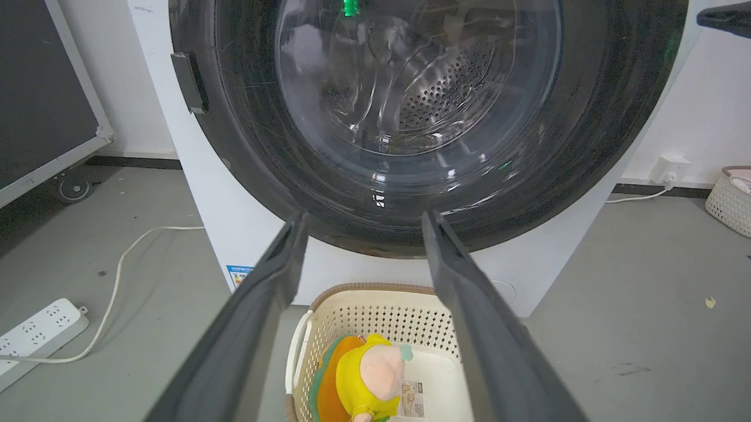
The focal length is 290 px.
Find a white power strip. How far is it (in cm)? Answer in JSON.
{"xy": [63, 318], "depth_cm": 53.4}
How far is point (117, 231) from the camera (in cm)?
77.3
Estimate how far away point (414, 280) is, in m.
0.519
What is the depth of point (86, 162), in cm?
104.2
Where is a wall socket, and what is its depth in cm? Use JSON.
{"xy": [673, 164], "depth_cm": 93.3}
